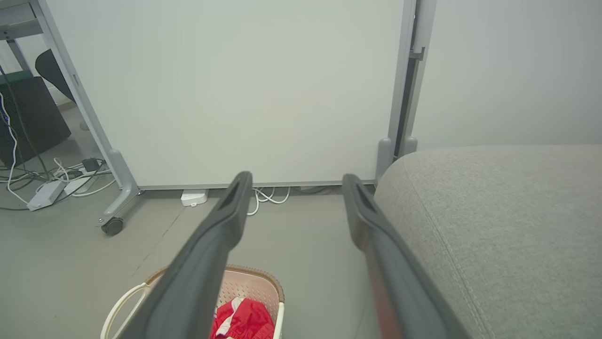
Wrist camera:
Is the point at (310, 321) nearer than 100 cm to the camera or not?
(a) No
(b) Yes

(b)

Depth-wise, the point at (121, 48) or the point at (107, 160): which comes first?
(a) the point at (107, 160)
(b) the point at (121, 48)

(b)

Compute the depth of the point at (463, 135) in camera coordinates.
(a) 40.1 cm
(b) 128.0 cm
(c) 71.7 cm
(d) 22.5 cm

(c)

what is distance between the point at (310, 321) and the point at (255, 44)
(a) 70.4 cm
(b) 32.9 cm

(a)

